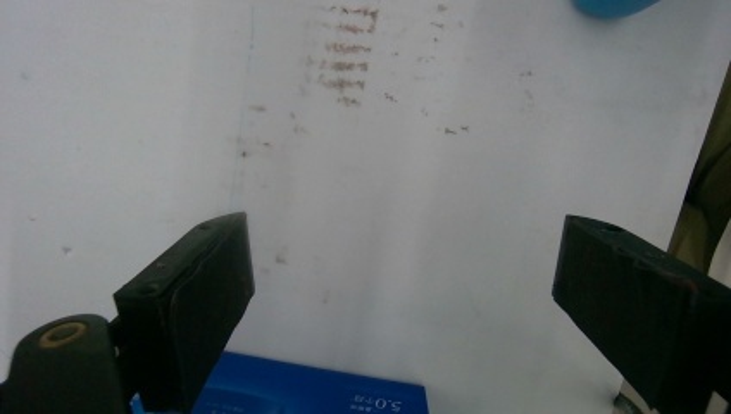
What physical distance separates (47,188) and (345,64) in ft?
0.74

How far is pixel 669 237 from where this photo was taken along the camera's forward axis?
0.823ft

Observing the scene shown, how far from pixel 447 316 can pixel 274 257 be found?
0.419 ft

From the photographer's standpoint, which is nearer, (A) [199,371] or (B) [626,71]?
(A) [199,371]

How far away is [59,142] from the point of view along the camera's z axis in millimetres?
256

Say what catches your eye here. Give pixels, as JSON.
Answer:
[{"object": "bottle", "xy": [609, 9]}]

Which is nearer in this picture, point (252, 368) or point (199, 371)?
point (199, 371)

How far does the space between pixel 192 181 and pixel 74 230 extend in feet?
0.31

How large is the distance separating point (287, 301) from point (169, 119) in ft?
0.48

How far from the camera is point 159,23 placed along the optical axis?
0.24m

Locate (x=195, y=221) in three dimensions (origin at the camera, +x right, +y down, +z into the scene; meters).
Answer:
(-0.119, 0.010, 0.260)

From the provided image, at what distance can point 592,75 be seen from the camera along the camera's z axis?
237mm

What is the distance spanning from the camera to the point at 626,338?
70 mm

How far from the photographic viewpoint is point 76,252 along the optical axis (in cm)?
26.7

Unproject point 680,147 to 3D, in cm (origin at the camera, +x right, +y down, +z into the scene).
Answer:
(20.5, -3.9, 24.2)

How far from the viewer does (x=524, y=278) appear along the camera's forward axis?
0.845ft

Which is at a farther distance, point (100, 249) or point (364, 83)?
point (100, 249)

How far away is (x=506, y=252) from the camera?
0.837 feet
